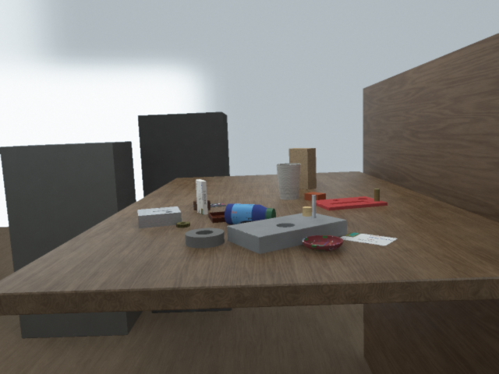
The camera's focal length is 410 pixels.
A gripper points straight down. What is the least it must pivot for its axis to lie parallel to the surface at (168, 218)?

0 deg.

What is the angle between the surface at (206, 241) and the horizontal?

90 deg.

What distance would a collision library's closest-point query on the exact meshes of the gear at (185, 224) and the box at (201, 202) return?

104 millimeters.

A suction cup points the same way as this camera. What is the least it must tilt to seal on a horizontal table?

83 deg.

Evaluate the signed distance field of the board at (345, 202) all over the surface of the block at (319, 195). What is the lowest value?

20 millimeters.

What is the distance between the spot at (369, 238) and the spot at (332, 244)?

83 millimeters.

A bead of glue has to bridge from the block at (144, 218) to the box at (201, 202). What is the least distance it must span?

60 millimeters.

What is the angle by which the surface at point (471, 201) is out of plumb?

0 deg.

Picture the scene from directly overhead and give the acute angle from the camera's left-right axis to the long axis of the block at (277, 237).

32 deg.

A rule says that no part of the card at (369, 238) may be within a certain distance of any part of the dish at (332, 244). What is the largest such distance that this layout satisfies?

30 millimeters.

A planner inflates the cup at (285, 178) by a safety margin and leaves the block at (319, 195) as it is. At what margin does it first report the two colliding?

26 millimeters.

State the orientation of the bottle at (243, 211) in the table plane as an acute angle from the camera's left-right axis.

21 deg.

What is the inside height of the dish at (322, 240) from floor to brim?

10 millimeters.

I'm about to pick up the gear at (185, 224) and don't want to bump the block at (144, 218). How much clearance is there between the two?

6 millimeters.

